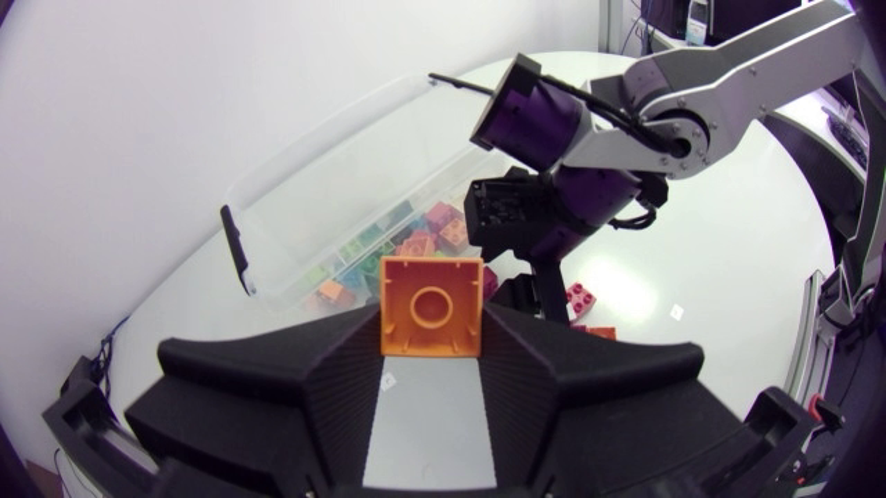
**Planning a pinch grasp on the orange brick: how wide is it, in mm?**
32 millimetres

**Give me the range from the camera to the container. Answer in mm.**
343 millimetres

